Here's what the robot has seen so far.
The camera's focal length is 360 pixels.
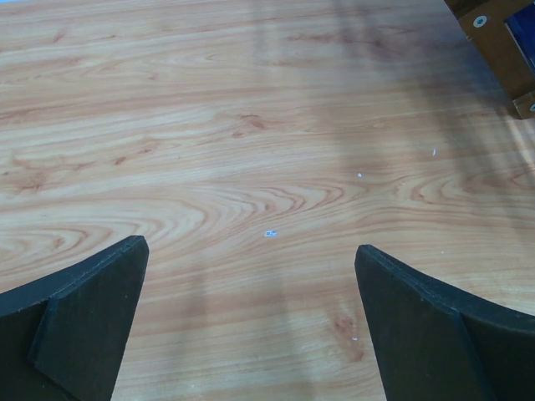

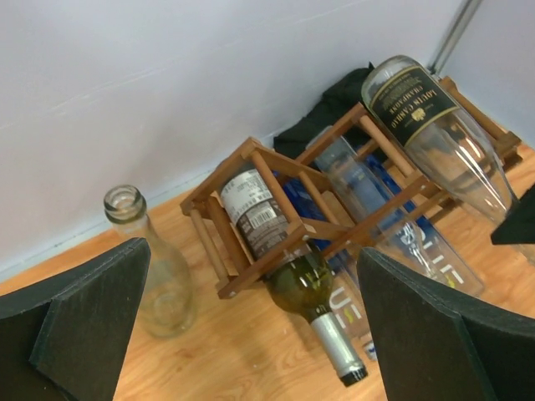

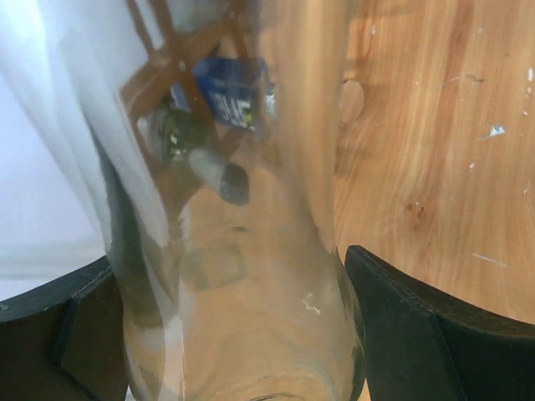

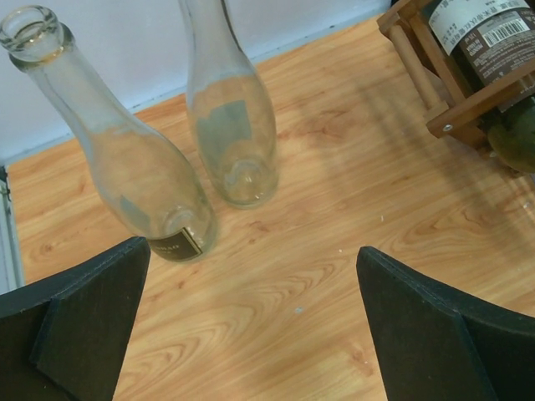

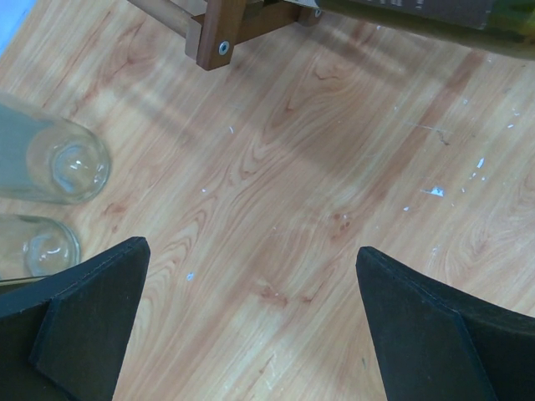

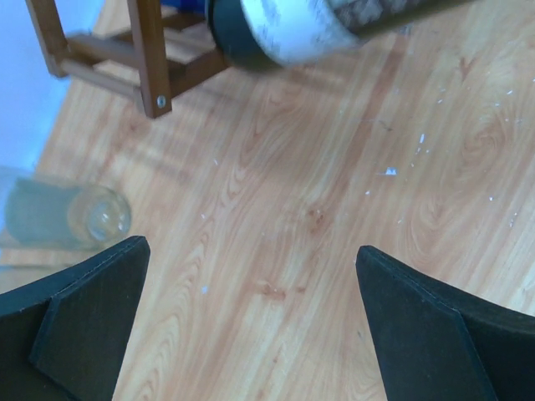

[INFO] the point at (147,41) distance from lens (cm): 23.5
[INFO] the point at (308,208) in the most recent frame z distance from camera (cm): 37.3
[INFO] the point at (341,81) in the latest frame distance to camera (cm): 38.0
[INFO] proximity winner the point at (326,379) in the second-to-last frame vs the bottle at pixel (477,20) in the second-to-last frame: bottle at pixel (477,20) in the second-to-last frame
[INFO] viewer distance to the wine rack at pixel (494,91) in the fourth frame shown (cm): 27.4
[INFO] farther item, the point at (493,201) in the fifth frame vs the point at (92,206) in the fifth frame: point at (92,206) in the fifth frame
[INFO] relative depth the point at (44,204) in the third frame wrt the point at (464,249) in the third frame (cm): 25.1
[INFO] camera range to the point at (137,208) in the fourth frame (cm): 28.5
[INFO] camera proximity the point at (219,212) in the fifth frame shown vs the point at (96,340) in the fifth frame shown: point at (96,340) in the fifth frame shown
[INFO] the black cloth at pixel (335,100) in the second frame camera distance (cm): 69.0
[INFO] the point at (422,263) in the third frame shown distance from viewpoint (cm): 30.3
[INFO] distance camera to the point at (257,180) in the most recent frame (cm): 39.8
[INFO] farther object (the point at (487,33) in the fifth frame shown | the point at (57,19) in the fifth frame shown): point at (57,19) in the fifth frame shown
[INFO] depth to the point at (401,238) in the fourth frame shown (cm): 41.9
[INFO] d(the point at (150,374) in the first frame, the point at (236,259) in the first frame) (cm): 8.4
